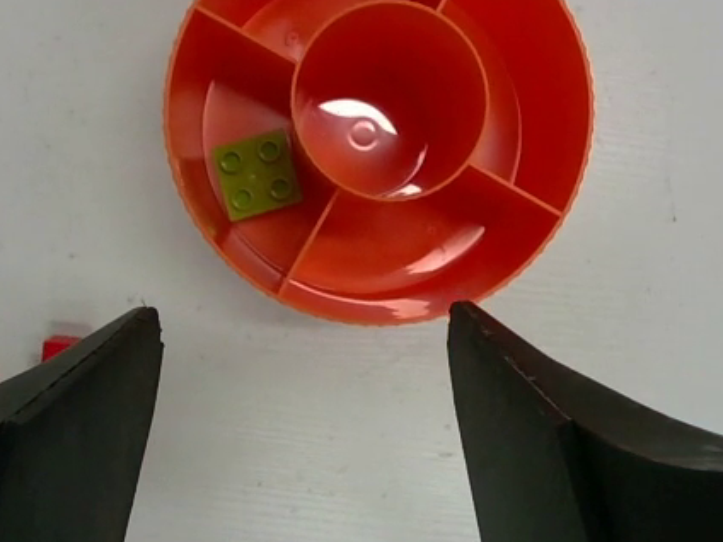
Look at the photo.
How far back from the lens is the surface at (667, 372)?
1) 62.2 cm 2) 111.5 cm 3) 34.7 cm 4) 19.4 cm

3) 34.7 cm

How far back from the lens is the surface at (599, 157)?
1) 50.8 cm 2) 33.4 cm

2) 33.4 cm

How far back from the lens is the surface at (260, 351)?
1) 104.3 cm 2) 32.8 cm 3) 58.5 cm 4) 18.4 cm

2) 32.8 cm

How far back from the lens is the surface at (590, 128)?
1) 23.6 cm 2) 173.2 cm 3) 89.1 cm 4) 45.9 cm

1) 23.6 cm

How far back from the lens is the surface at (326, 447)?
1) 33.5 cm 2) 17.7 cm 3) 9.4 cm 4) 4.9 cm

1) 33.5 cm

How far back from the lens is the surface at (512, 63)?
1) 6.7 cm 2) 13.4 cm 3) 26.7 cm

3) 26.7 cm

